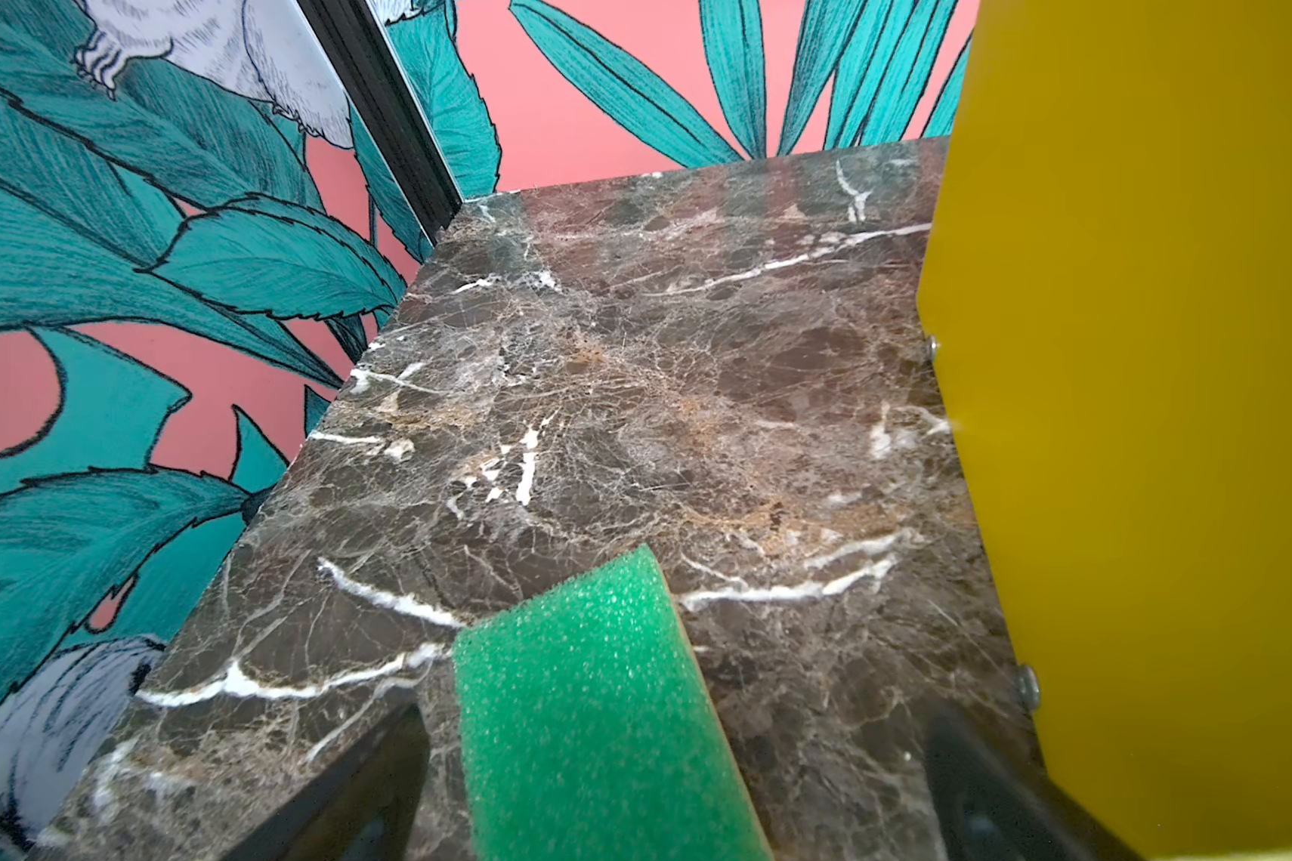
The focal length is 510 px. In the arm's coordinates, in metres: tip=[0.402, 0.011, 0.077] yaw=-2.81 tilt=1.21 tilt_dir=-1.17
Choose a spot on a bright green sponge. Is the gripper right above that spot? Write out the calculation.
Bright green sponge: pixel (595, 745)
Going straight down, the gripper lands at: (700, 783)
Gap right in the picture ≈ -0.028 m
Gap up in the picture ≈ 0.008 m
Picture right, in the arm's axes = (cos(yaw), sin(yaw)) = (cos(-2.81), sin(-2.81)) = (-0.946, -0.326)
Picture up, in the arm's axes = (-sin(yaw), cos(yaw)) = (0.326, -0.946)
Move = gap right × picture right + gap up × picture up = -0.028 × (-0.946, -0.326) + 0.008 × (0.326, -0.946) = (0.029, 0.002) m
New position = tip + move = (0.402, 0.011) + (0.029, 0.002) = (0.431, 0.013) m
Length of the move = √(0.029² + 0.002²) = 0.029 m
Lined up (within 0.02 m)? 0.029 ≥ 0.02, so no
